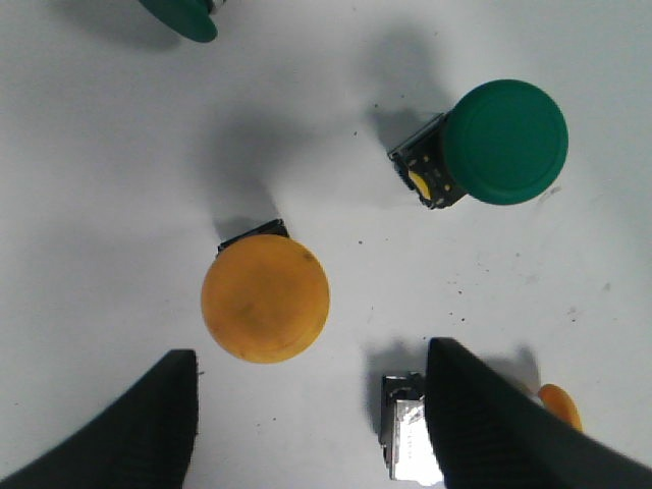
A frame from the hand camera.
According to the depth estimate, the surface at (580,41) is twenty-three centimetres from the camera.
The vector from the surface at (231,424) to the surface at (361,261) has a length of ten centimetres.
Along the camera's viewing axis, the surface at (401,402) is twenty-two centimetres out.
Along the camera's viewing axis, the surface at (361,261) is twenty-three centimetres out.
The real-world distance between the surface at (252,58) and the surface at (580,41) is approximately fifteen centimetres.
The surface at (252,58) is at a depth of twenty-two centimetres.
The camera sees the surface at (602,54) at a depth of twenty-three centimetres.
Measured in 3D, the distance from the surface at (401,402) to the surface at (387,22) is seventeen centimetres.
